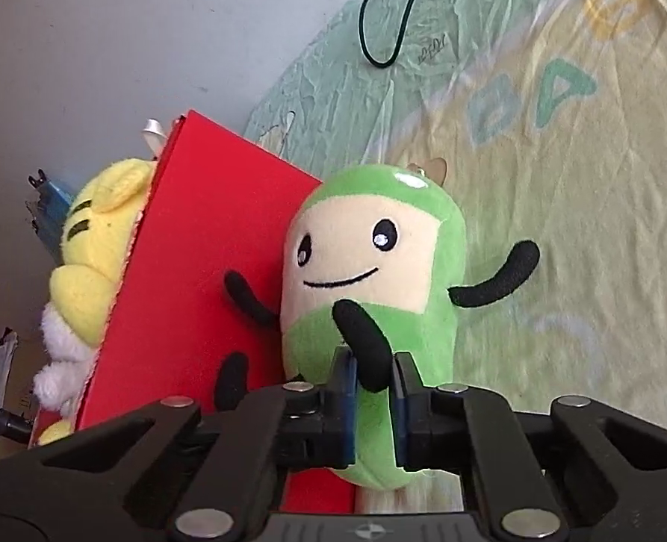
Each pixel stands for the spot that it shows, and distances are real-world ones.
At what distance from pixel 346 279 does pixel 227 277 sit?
0.226ft

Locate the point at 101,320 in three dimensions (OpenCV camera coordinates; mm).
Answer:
(-96, 22, 216)

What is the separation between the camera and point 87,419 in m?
0.190

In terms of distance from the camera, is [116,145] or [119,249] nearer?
[119,249]

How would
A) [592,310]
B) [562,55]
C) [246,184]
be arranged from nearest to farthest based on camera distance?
[592,310], [562,55], [246,184]

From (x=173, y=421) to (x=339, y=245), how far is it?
0.130m

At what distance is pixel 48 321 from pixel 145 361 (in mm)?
131

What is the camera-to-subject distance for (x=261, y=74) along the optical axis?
2.338 feet

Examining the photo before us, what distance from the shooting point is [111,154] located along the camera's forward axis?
90.3 cm

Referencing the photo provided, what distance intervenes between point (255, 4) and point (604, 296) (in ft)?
1.918

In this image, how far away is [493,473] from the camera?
6.9 centimetres

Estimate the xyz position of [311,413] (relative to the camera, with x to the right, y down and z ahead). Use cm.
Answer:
(-0.4, 2.7, 10.4)

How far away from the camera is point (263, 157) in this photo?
0.973 ft

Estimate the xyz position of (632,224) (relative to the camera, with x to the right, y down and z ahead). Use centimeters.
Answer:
(10.1, -1.5, 17.0)

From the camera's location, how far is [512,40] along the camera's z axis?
27.5 cm

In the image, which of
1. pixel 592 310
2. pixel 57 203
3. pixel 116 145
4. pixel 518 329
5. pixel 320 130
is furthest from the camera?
pixel 57 203

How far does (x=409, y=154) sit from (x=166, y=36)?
0.505 metres

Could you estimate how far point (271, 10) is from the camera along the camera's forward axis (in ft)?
2.041

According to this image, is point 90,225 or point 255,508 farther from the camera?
point 90,225

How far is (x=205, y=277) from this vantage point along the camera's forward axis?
246 millimetres

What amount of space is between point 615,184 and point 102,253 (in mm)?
212

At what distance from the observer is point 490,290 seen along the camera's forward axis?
205 mm

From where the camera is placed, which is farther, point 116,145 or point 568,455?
point 116,145
